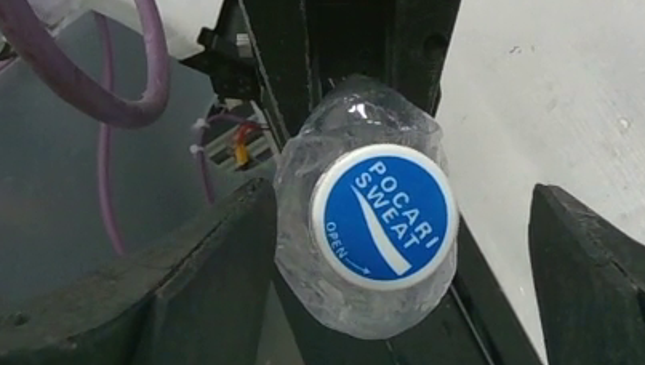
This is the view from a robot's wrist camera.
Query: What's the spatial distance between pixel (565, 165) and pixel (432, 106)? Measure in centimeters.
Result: 33.6 cm
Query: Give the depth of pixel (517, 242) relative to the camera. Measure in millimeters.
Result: 529 mm
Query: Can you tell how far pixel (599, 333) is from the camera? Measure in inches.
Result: 3.6 in
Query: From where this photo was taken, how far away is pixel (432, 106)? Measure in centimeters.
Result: 22.7 cm
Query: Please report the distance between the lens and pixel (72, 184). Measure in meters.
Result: 0.759 m
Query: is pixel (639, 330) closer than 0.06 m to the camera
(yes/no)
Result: No
